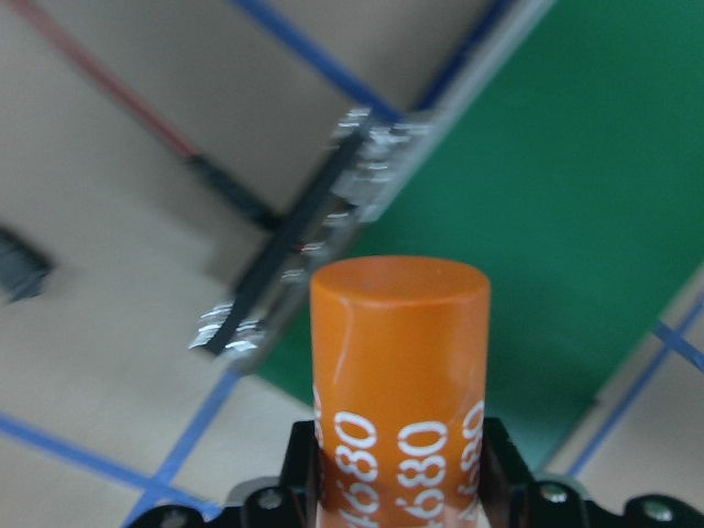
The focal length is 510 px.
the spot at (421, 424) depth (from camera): 0.119 m.
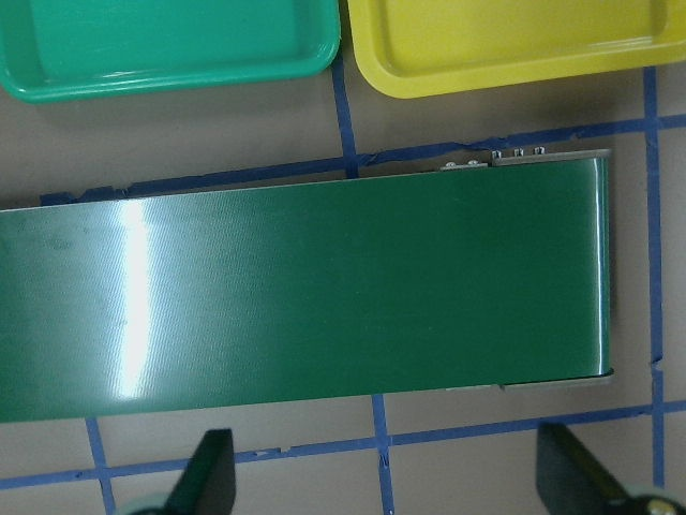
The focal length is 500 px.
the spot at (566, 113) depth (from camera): 0.383 m.
